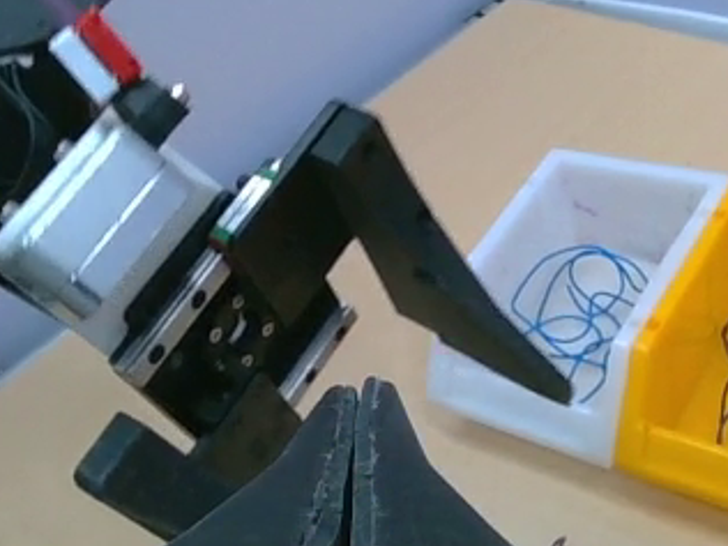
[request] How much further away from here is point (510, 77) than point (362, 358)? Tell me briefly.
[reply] Just about 19.6cm.
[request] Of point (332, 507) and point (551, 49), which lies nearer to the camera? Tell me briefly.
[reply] That would be point (332, 507).
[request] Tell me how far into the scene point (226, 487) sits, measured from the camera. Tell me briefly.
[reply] 26.4cm from the camera.
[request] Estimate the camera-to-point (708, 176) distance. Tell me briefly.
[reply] It's roughly 52.1cm from the lens.
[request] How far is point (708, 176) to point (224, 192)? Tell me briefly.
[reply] Roughly 35.1cm in a straight line.
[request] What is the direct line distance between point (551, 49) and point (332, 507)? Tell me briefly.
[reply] About 79.2cm apart.
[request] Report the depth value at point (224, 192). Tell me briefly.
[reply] Roughly 26.7cm.
